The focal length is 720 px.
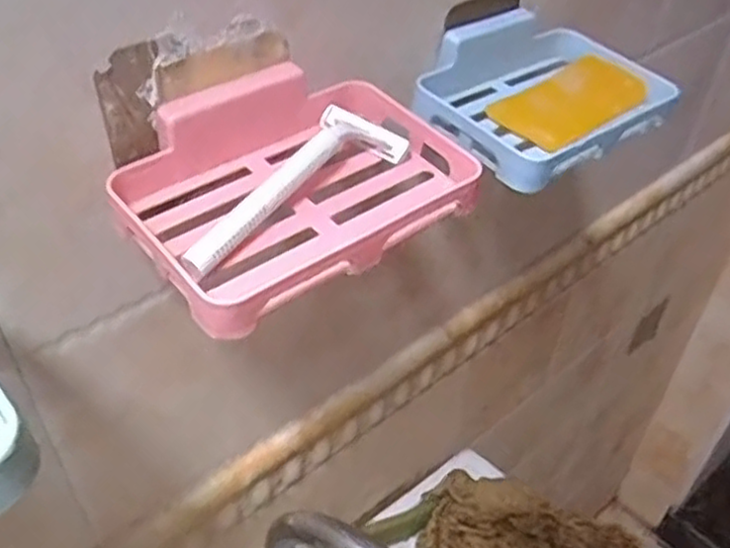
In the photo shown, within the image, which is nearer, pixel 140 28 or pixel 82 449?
pixel 140 28

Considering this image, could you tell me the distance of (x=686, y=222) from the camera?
101.5 centimetres

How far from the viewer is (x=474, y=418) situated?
67.5 cm

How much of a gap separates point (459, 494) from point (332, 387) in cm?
19.2

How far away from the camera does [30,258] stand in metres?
0.264

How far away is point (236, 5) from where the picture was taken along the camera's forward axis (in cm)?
26.5

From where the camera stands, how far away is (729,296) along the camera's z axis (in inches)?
40.99

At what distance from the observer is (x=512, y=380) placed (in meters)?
0.680

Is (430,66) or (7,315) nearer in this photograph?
(7,315)

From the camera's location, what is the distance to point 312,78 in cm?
30.0

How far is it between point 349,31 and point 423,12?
0.047 metres

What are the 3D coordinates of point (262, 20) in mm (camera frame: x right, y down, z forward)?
(-39, -96, 275)

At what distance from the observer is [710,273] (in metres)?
1.038

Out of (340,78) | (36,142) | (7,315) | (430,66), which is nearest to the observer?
(36,142)

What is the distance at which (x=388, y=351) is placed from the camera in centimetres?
48.0

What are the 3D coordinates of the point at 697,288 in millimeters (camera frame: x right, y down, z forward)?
(489, 21, 1060)

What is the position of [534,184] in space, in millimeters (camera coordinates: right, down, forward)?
(73, -38, 309)

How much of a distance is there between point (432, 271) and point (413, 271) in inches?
0.78

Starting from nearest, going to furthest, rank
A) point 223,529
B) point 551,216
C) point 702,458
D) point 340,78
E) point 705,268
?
1. point 340,78
2. point 223,529
3. point 551,216
4. point 705,268
5. point 702,458

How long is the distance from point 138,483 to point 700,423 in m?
1.076

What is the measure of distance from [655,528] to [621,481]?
109mm
